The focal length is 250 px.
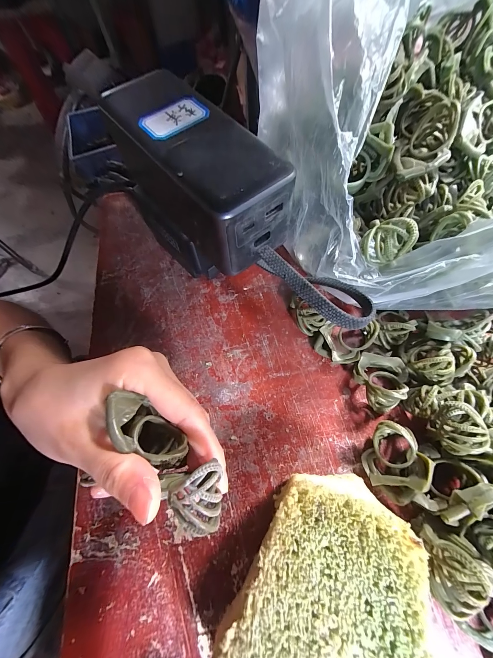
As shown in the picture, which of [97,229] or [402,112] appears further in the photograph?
[97,229]

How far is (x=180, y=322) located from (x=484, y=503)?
0.214m

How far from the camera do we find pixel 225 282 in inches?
8.76

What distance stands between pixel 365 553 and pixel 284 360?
0.117 metres

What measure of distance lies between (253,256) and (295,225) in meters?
0.048

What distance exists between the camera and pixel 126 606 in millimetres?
131

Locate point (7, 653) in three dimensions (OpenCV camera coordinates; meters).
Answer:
(-0.240, 0.327, 0.232)

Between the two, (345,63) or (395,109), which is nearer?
(345,63)

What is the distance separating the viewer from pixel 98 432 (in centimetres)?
11.5

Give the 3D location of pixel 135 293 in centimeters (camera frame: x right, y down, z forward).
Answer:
(-9.5, -2.9, 22.0)

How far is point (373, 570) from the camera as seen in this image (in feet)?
0.337

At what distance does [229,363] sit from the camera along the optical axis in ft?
0.625

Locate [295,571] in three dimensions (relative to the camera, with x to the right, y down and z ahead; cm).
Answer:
(2.2, 10.9, 10.3)

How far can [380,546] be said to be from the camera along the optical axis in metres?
0.106

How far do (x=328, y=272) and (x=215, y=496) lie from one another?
135 millimetres

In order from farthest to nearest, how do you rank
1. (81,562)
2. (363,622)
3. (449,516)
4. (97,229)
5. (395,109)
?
1. (97,229)
2. (395,109)
3. (81,562)
4. (449,516)
5. (363,622)

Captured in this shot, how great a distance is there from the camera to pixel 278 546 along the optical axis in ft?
0.356

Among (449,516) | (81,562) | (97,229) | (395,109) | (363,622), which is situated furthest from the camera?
(97,229)

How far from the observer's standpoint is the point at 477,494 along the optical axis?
117 millimetres

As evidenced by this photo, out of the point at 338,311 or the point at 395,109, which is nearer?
the point at 338,311

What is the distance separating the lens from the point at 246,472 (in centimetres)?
15.8

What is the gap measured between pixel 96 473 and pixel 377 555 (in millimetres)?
130

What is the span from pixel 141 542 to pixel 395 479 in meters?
0.156
